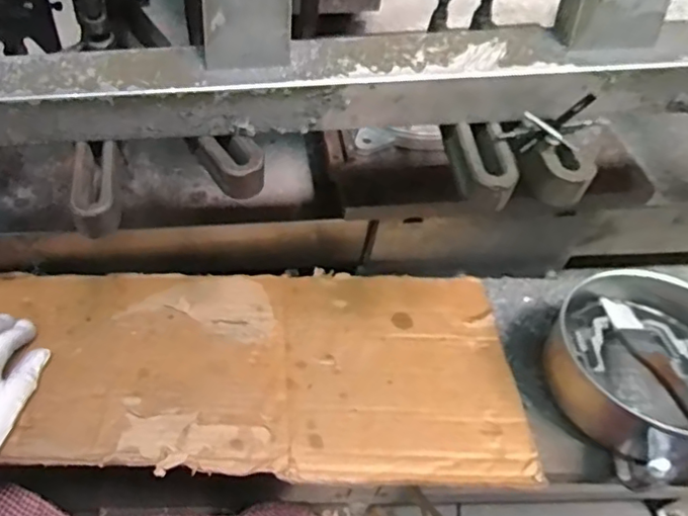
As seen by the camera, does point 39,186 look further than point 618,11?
Yes

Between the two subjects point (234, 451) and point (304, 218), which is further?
point (304, 218)

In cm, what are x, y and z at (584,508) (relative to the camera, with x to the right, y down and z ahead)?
(44.5, 48.6, 131.1)

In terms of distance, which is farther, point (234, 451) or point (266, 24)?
point (234, 451)

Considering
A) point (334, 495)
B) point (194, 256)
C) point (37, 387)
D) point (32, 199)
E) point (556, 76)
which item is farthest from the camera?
point (334, 495)

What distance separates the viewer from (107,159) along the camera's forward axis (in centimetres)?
38.2

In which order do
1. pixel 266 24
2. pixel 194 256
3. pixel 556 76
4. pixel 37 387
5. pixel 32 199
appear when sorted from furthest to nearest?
pixel 194 256 → pixel 32 199 → pixel 37 387 → pixel 556 76 → pixel 266 24

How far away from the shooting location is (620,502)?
4.305 feet

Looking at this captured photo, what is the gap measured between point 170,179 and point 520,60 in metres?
0.358

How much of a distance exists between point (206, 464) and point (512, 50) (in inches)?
15.16

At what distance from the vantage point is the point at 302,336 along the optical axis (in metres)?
0.577

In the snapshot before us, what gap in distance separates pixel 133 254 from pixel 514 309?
39.6 centimetres

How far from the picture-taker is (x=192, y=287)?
59.4 centimetres

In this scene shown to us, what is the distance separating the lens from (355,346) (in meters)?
0.578

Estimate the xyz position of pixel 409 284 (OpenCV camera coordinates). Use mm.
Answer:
(60, 27, 638)

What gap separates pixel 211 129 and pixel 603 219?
44.4cm

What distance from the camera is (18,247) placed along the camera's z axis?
0.566 meters

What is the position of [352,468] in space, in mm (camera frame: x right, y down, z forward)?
(3, 172, 504)

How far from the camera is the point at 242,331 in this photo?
572 millimetres

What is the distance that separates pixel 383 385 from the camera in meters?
0.556

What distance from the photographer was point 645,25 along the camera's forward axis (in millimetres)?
426

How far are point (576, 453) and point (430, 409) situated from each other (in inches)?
4.52

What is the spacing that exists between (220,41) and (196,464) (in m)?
0.334
